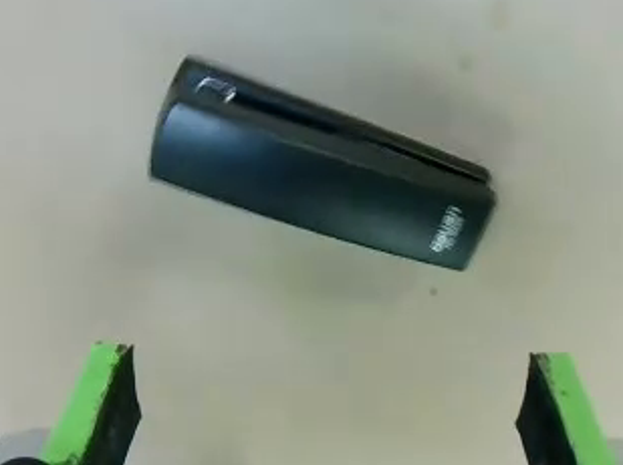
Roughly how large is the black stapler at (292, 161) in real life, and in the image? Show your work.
Real span ≈ 11.0 cm
Edge pixels: (160, 113), (482, 230)
Span in the image = √((482 − 160)² + (230 − 113)²) = 343 px
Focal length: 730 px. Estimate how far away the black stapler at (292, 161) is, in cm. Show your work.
Depth = focal length × real span / span in the image = 730 × 11.0 / 343 = 23.4 cm
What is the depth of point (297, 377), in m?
0.292
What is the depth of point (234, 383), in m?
0.296
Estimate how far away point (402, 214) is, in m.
0.227
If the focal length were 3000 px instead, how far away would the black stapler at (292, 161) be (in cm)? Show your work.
Depth = focal length × real span / span in the image = 3000 × 11.0 / 343 = 96.2 cm
